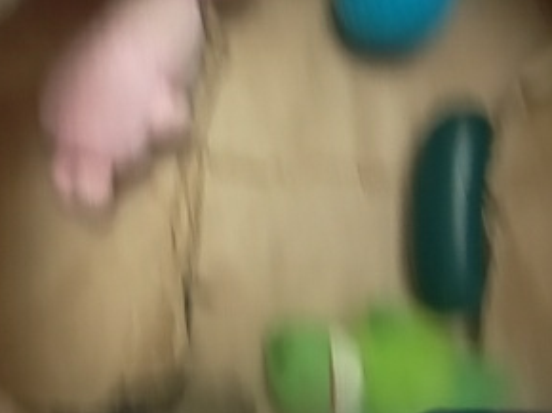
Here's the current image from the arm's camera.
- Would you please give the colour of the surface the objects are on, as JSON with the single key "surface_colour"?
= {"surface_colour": "brown"}
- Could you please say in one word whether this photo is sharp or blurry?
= Blurry
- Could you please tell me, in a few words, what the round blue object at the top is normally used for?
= Playing with, as a ball
- i need the depth for the lime-green plush located at (377, 358)
[m] Just the number.
= 0.209
- What's the distance between pixel (238, 282) and the lime-green plush located at (377, 358) in m? Just the number.
= 0.054
